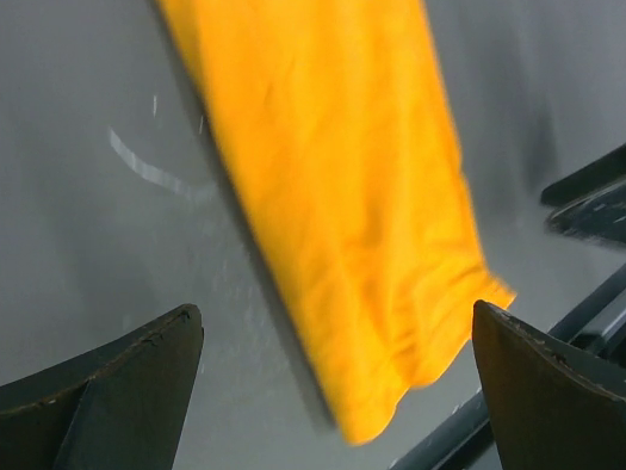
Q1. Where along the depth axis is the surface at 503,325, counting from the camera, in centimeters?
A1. Roughly 12 centimeters

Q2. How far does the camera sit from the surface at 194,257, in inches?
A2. Roughly 8 inches

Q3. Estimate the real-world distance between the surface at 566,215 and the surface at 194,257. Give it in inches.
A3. Roughly 8 inches

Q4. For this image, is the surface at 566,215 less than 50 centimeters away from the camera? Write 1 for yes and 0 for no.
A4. 1

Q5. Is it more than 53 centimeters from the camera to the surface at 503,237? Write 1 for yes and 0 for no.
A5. 0

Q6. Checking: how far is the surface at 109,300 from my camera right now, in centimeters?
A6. Roughly 19 centimeters

